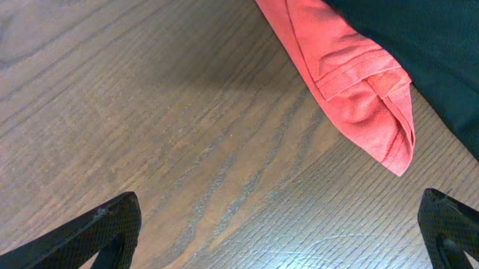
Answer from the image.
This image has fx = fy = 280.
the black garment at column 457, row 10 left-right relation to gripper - right
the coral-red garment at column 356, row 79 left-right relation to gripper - right
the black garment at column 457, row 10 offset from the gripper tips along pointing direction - 16.9cm
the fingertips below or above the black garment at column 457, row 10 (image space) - below
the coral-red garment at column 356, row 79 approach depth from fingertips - 13.2cm
